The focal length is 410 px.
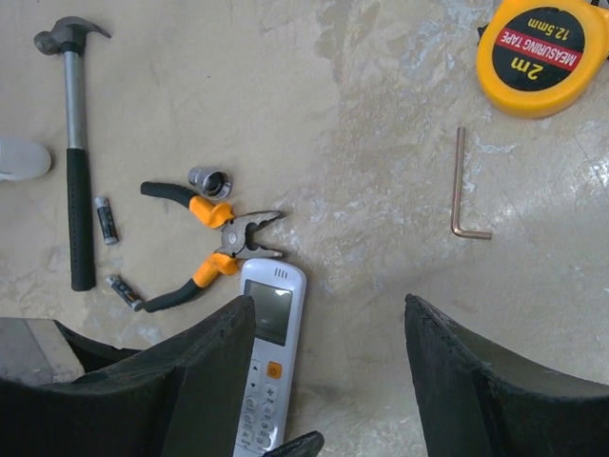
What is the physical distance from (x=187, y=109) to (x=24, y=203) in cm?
23.7

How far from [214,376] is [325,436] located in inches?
8.04

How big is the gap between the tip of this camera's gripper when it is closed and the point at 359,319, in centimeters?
11.8

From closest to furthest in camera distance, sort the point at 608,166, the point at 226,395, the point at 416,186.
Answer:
the point at 226,395, the point at 608,166, the point at 416,186

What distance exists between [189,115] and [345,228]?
0.159 m

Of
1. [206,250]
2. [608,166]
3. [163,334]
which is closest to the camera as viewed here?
[608,166]

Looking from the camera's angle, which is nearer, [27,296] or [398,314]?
[398,314]

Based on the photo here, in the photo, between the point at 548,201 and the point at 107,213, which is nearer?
the point at 548,201

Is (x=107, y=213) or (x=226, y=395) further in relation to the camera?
(x=107, y=213)

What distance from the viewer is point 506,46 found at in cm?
19.7

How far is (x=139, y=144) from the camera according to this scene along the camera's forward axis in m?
0.358

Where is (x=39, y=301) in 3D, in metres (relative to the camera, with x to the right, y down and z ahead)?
(-0.267, 0.074, 0.432)

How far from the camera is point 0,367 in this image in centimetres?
11.8

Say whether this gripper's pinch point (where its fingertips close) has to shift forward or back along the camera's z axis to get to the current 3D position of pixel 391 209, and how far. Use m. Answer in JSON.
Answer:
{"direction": "forward", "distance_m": 0.100}

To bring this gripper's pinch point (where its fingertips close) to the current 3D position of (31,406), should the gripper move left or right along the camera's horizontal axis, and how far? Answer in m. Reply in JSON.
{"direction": "left", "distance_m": 0.037}

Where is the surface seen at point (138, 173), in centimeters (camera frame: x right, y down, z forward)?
(-13.9, -4.6, 35.8)

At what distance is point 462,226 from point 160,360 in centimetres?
18.6

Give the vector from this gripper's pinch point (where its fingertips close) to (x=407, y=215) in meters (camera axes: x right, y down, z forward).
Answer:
(0.053, -0.036, 0.095)

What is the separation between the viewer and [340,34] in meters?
0.265

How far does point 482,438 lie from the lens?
69 millimetres

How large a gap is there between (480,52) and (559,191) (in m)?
0.082

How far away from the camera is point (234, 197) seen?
1.008 ft

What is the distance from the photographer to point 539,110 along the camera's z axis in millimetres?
196

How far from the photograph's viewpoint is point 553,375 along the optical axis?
73 mm

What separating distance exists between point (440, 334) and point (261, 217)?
0.196m

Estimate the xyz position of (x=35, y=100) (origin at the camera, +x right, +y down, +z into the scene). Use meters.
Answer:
(-0.269, -0.128, 0.432)

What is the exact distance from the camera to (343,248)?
264 millimetres
